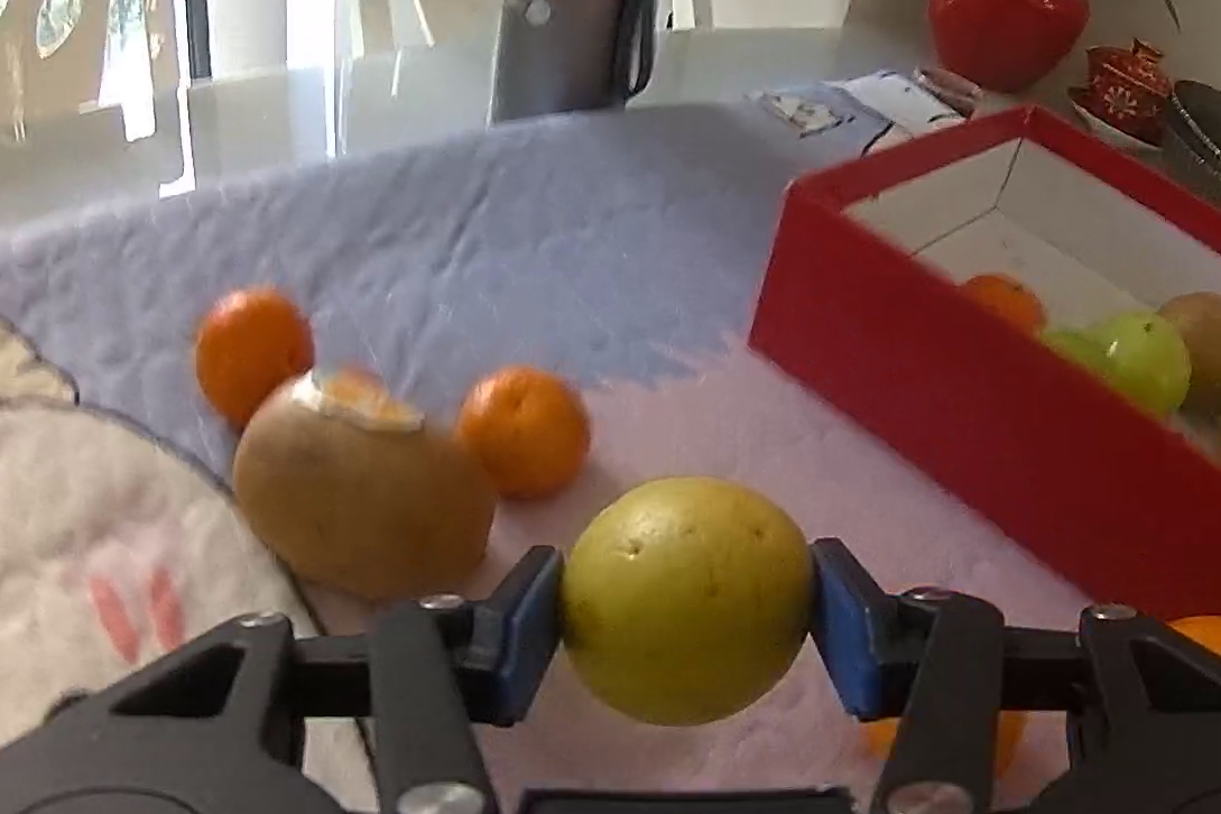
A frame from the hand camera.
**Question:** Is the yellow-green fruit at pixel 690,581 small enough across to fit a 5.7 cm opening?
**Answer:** Yes.

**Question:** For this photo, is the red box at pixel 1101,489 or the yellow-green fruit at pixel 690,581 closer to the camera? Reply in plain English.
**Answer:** Looks like the yellow-green fruit.

